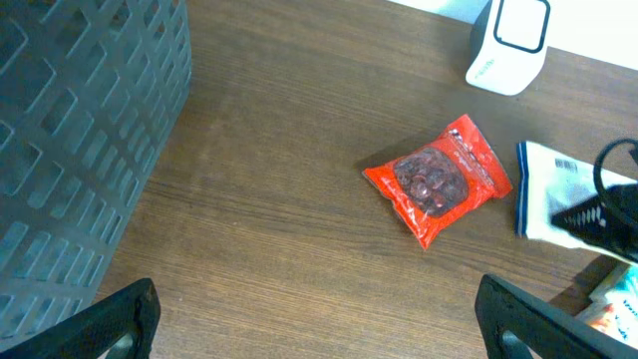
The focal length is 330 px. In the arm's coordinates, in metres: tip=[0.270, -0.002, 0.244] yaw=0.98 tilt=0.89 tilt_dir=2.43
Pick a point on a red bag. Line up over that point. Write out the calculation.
Red bag: pixel (437, 182)
Going straight down, the gripper lands at: (280, 317)
Error right in the picture: about 0.174 m
Error up in the picture: about 0.147 m
Picture right, in the arm's axes = (cos(yaw), sin(yaw)) = (cos(0.98), sin(0.98)) = (0.557, 0.830)
Picture up, in the arm's axes = (-sin(yaw), cos(yaw)) = (-0.830, 0.557)
Move = error right * picture right + error up * picture up = 0.174 * (0.557, 0.830) + 0.147 * (-0.830, 0.557) = (-0.025, 0.226) m
Target = tip + move = (0.270, -0.002) + (-0.025, 0.226) = (0.245, 0.224) m
Length of the move = sqrt((-0.025)^2 + 0.226^2) = 0.227 m
Lined up already (within 0.02 m)? 0.227 >= 0.02, so no
